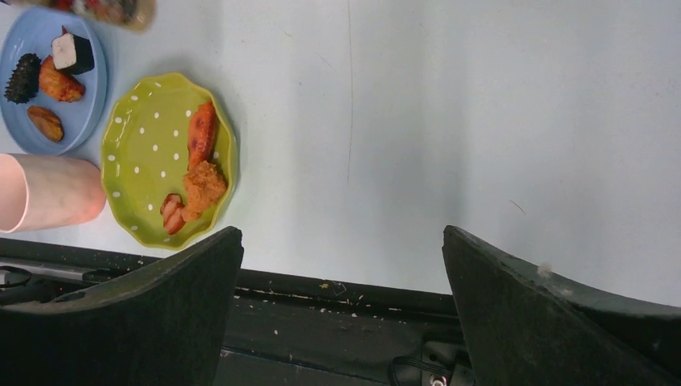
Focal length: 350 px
What translation, in millimeters, carries the fingertip point onto the pink cup? Express it along the camera axes: x right, y down, z forward.
Answer: (-324, -15, 233)
Describe the orange wing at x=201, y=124's position with the gripper's fingertips as the reference point: three values x, y, z in millimeters, camera axes x right, y down, z forward.
Answer: (-142, -88, 198)
